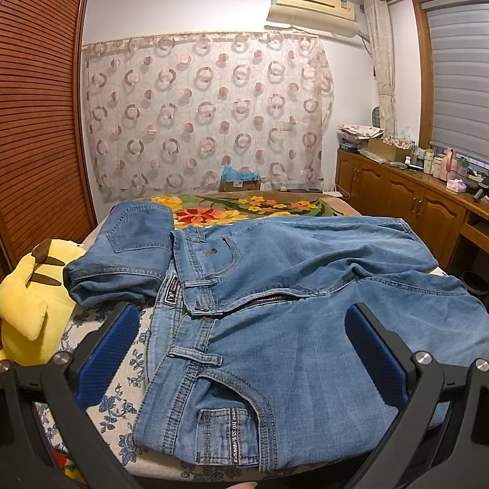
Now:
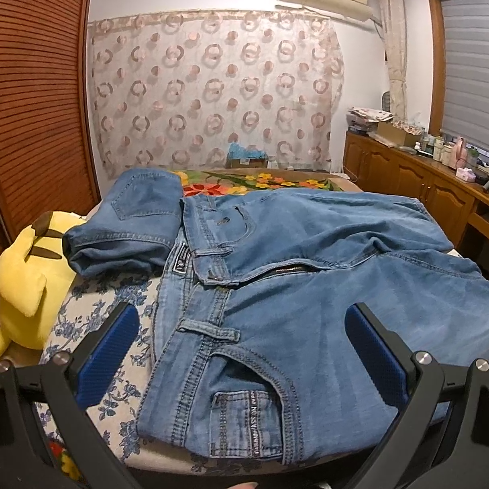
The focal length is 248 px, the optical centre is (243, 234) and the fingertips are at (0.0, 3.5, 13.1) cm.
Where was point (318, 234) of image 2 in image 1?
[299, 263]
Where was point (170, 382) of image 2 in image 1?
[162, 400]
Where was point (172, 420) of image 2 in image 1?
[163, 432]
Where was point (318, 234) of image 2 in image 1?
[300, 263]
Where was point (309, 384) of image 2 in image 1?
[284, 402]
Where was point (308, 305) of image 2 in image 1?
[286, 332]
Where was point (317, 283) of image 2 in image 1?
[296, 311]
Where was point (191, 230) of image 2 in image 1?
[181, 262]
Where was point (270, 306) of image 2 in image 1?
[251, 334]
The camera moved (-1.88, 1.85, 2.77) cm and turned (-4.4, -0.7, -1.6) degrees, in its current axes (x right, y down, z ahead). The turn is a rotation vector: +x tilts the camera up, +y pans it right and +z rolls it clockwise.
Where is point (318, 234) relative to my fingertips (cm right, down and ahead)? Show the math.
In image 1: (299, 263)
Lens distortion: small
Corrected for the turn = (299, 263) rotated by (4.4, 0.7, 1.6) degrees = (301, 245)
Shift in x = 301 − 318 = -17 px
Pixels from centre = 301 − 243 = 58 px
Depth = (focal length × move right − pixels from centre × move ahead) ÷ shift = (248 × (-1.88) − 58 × 2.77) ÷ (-17) = (-466.24 − 160.66) ÷ (-17) = -626.9 ÷ (-17) = 36.9 cm
Right of the camera ≈ 11.5 cm
Down from the camera ≈ 0.0 cm
Offset = (right, down, depth) − fingertips = (11.5, 0.0, 36.9) − (0.0, 3.5, 13.1) = (11.5, -3.5, 23.8) cm
Is that point where the fingertips would close? no
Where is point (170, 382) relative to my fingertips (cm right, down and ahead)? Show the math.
In image 1: (162, 400)
Lens distortion: too large to triangulate
Depth by eye ≈ 17.0 cm
Right of the camera ≈ -5.9 cm
Down from the camera ≈ 12.0 cm
Offset = (right, down, depth) − fingertips = (-5.9, 12.0, 17.0) − (0.0, 3.5, 13.1) = (-5.9, 8.5, 3.9) cm
Is that point where the fingertips would close? no
